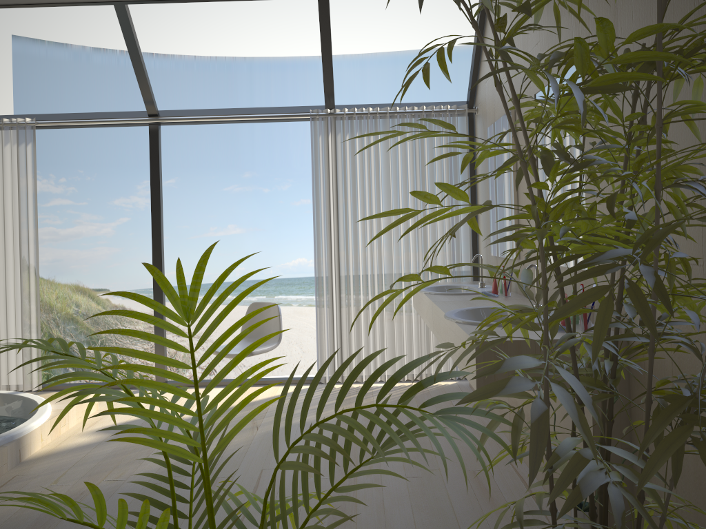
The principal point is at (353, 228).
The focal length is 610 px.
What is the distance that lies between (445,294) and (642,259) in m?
3.00

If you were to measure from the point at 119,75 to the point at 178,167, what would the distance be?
2465mm

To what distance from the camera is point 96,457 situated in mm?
3258

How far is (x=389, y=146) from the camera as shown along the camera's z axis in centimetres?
462

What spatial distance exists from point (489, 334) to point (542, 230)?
0.24 meters

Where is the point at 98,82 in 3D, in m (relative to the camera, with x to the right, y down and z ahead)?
(-5.80, -3.32, 13.90)

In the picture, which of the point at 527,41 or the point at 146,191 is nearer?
the point at 527,41

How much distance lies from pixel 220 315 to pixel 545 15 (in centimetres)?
260

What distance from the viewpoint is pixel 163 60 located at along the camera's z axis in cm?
1451

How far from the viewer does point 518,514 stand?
100 centimetres

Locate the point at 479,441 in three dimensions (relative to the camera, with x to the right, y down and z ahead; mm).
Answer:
(203, 343, 978)

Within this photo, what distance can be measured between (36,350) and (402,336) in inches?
110

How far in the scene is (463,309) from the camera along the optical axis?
9.43 ft

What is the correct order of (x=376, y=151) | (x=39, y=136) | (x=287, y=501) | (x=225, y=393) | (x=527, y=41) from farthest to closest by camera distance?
(x=39, y=136) > (x=376, y=151) > (x=527, y=41) > (x=287, y=501) > (x=225, y=393)

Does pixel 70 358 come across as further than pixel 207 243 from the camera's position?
No

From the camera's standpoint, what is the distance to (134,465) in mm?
3132

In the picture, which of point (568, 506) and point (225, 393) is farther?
point (225, 393)

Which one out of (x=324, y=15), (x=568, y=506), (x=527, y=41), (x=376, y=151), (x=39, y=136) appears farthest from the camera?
(x=39, y=136)

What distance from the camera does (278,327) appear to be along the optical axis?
4310 millimetres

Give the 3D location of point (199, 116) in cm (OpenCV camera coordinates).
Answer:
(-119, -87, 472)

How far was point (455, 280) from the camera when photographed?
4.64 metres

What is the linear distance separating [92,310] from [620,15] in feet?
45.0

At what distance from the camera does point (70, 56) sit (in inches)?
535
